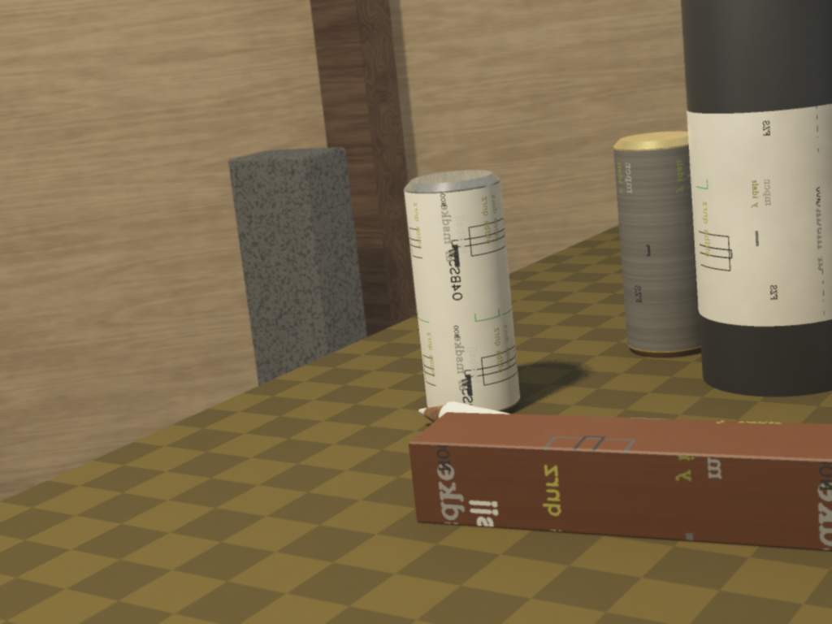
Q: Find the real distance, not the image one, between pixel <610, 240> and the can at <462, 289>. (in meters) A rough figure will do. Digits only.
A: 0.5
Q: How far is it from pixel <216, 32> over to pixel <809, 446>, in meters? A rough figure will do. Digits only.
A: 2.8
Q: what depth is the can at <462, 289> at
(in meters) A rough figure will do. Digits only.
A: 0.7
